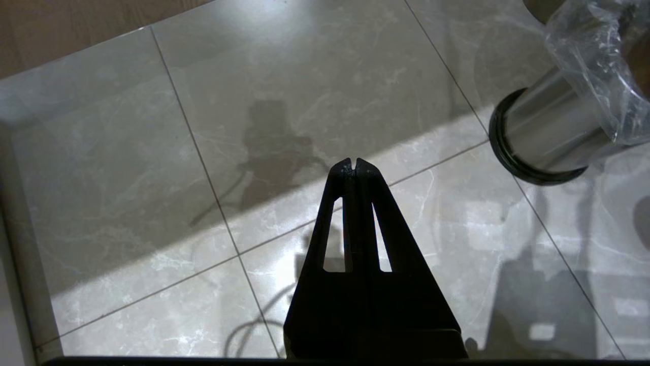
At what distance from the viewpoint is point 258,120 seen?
2.457 ft

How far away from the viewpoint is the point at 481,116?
76.1cm

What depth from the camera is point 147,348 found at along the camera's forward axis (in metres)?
0.627

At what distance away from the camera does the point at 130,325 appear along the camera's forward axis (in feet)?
2.092

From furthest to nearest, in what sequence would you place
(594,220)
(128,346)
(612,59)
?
(594,220) → (128,346) → (612,59)

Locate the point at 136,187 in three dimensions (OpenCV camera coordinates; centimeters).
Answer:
(-40.1, -0.2, 70.2)

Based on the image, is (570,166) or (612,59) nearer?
(612,59)

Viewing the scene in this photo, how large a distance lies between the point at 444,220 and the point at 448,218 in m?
0.010

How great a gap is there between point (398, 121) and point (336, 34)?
274mm

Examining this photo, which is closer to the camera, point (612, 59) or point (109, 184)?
point (612, 59)

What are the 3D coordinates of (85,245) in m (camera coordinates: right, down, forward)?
(-0.494, 0.117, 0.676)

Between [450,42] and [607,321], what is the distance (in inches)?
27.27

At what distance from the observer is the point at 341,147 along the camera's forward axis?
738mm

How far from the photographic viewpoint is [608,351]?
2.098 ft

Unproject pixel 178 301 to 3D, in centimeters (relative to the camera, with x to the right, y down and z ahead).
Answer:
(-28.8, 22.1, 64.8)

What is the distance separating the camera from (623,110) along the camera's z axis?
42.7 cm

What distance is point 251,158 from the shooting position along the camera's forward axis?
2.375ft

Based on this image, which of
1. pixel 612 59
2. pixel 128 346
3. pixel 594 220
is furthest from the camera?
pixel 594 220

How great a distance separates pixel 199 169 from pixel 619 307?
0.908 metres

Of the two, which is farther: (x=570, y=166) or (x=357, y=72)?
(x=357, y=72)

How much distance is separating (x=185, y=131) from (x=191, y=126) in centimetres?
1.7

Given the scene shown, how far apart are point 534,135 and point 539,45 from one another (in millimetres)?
317

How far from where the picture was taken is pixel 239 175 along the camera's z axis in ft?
2.340
